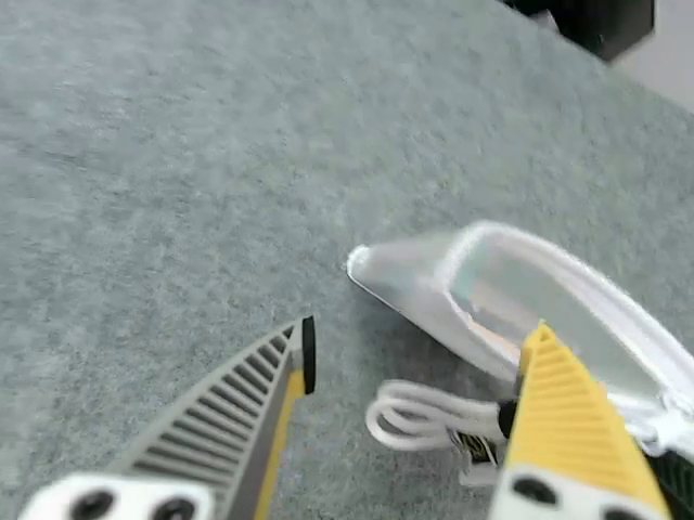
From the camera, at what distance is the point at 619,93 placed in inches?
19.06

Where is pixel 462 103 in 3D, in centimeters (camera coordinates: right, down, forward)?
(10.8, -12.7, 41.8)

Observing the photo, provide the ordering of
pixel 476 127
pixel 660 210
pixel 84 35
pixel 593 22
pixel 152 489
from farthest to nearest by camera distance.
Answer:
pixel 593 22 → pixel 660 210 → pixel 476 127 → pixel 84 35 → pixel 152 489

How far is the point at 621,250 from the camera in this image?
43.9 cm

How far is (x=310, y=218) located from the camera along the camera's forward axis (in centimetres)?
35.0

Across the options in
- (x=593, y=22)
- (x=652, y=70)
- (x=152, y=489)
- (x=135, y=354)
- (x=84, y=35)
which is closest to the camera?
(x=152, y=489)

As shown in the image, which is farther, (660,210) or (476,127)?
(660,210)

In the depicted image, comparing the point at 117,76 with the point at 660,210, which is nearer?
the point at 117,76

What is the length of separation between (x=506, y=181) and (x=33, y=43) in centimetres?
35.9

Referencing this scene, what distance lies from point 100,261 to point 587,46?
1.332 metres

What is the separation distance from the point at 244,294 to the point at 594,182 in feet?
1.087

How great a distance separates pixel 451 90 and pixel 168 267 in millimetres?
271

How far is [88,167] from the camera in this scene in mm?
309

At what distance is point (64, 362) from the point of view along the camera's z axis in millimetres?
281

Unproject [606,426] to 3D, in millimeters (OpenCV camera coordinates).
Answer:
(50, 31, 90)

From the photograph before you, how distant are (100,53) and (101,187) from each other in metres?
0.093

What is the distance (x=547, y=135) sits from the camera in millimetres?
441

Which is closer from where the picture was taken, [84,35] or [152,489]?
[152,489]

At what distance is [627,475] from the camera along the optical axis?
0.262ft

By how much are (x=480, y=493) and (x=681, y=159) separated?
15.19 inches

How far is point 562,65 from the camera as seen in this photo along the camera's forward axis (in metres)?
0.467

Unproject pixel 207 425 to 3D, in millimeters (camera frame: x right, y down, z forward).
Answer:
(-23, 31, 89)

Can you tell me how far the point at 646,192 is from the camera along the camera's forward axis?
466 mm
